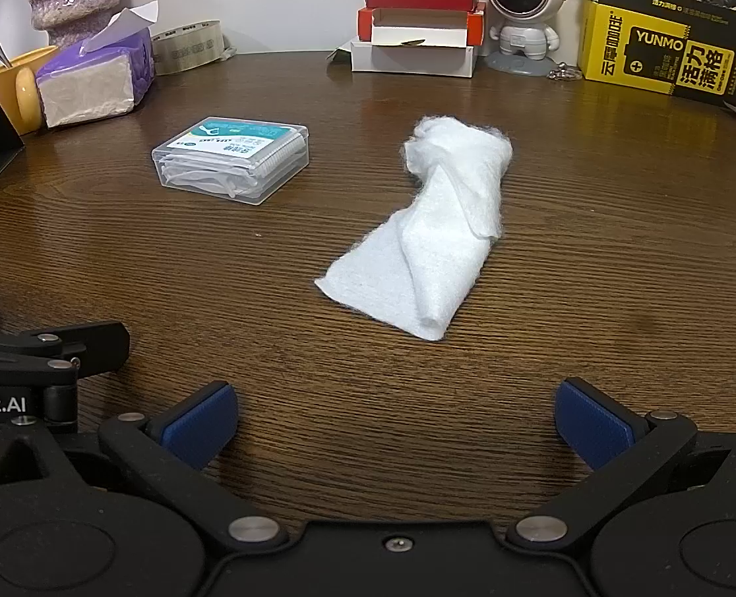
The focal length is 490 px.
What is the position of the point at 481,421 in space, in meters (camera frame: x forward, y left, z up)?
(0.149, -0.035, -0.039)

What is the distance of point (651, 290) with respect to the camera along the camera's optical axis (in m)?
0.190

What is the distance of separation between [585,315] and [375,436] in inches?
3.83

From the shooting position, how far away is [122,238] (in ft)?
0.785

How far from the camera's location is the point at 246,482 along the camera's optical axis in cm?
13.5

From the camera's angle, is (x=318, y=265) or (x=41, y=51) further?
(x=41, y=51)

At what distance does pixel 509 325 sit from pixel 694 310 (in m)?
0.087

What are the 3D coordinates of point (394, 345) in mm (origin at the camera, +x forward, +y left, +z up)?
(176, -9, -17)

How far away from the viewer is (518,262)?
8.27 inches

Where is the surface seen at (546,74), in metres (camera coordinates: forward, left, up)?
(0.429, -0.175, 0.222)

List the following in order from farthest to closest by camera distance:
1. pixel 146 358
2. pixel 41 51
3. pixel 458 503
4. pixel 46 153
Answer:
pixel 41 51, pixel 46 153, pixel 146 358, pixel 458 503

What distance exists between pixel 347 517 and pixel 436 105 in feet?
1.063

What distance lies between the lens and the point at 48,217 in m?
0.264

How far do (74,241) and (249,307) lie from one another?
0.131 metres

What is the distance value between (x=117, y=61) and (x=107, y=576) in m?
0.447

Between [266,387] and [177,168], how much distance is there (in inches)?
6.57

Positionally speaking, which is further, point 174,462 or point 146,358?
point 146,358

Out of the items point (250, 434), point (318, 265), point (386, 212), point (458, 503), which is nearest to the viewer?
point (458, 503)

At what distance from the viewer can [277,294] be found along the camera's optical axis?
7.87 inches

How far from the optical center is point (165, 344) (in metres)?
0.179

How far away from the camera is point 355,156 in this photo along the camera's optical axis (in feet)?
0.972

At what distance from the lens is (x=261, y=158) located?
24.9cm

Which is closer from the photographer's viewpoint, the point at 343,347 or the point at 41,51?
the point at 343,347
